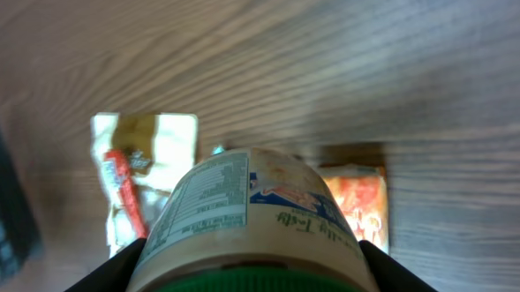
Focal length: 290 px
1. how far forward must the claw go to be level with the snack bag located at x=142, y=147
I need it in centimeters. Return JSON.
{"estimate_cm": 19.5}
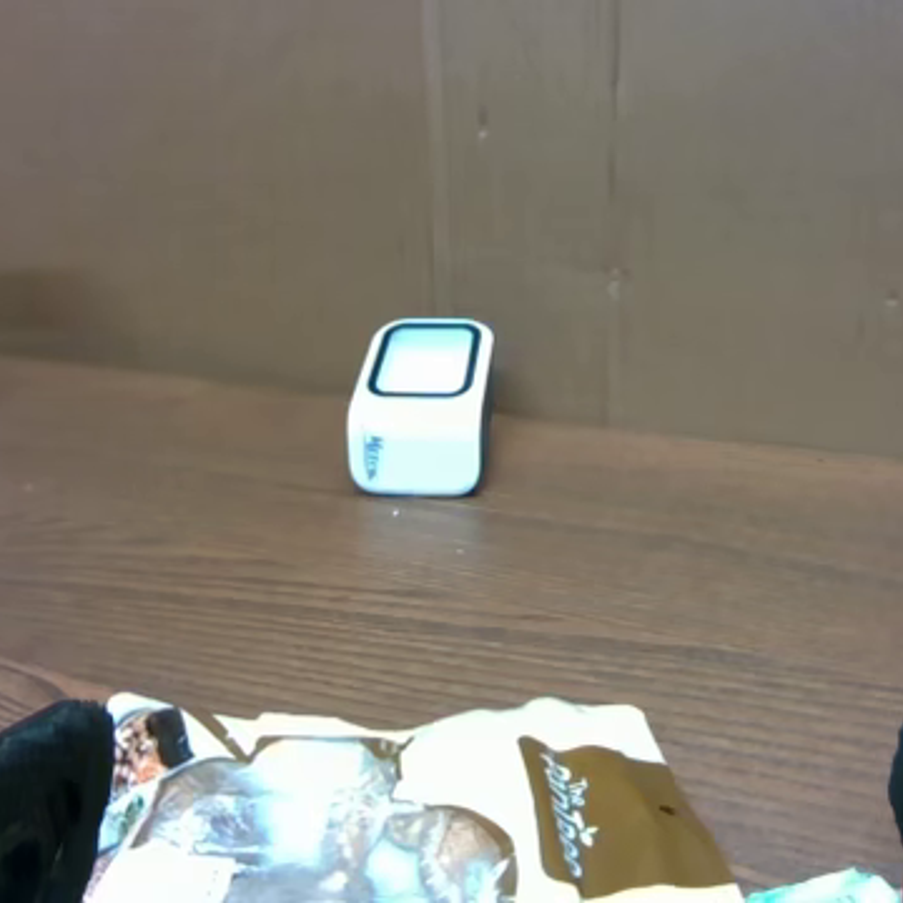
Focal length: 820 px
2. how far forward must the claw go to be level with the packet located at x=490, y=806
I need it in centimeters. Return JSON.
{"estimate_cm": 13.3}
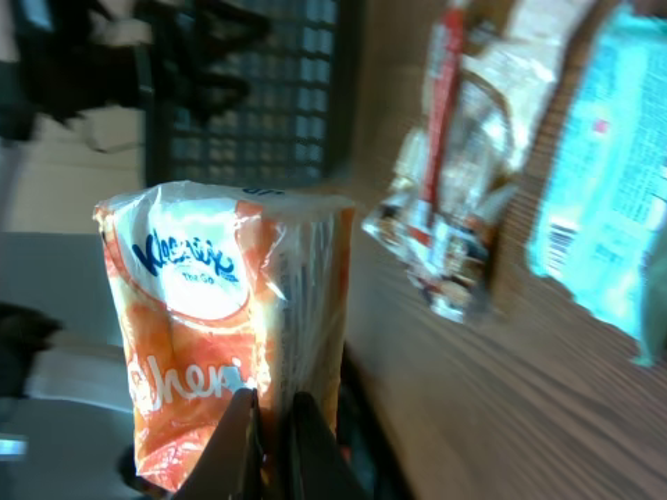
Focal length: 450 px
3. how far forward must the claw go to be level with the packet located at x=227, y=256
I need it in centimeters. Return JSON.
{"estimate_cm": 1.0}
